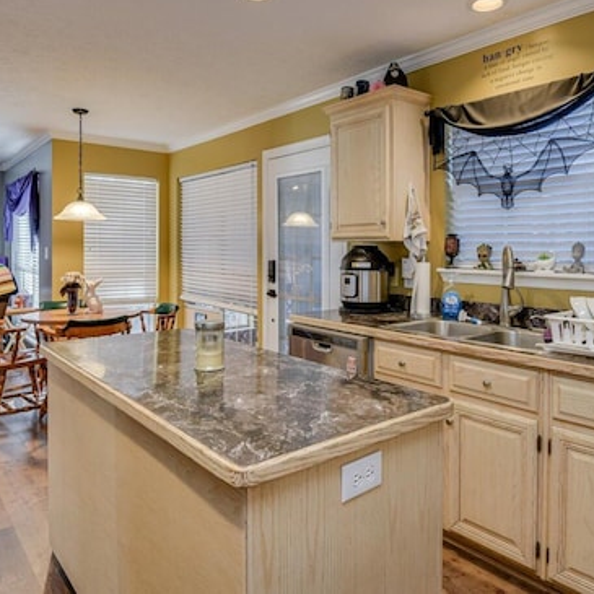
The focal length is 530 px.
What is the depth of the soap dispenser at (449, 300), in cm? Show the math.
Endpoints: (451, 279), (449, 320)
True span ≈ 22.4 cm
Span in pixels = sqrt((451 - 449)^2 + (320 - 279)^2) = 41 px
Depth = focal length * true span / span in pixels = 530 * 22.4 / 41 = 289.6 cm
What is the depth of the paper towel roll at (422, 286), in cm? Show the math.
Endpoints: (421, 261), (420, 319)
True span ≈ 32.8 cm
Span in pixels = sqrt((421 - 420)^2 + (319 - 261)^2) = 58 px
Depth = focal length * true span / span in pixels = 530 * 32.8 / 58 = 299.7 cm
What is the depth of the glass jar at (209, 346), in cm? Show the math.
Endpoints: (210, 320), (209, 372)
True span ≈ 17.0 cm
Span in pixels = sqrt((210 - 209)^2 + (372 - 320)^2) = 52 px
Depth = focal length * true span / span in pixels = 530 * 17.0 / 52 = 173.3 cm
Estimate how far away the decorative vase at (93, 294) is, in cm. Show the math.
Endpoints: (92, 279), (94, 313)
True span ≈ 28.1 cm
Span in pixels = sqrt((94 - 92)^2 + (313 - 279)^2) = 34 px
Depth = focal length * true span / span in pixels = 530 * 28.1 / 34 = 438.0 cm
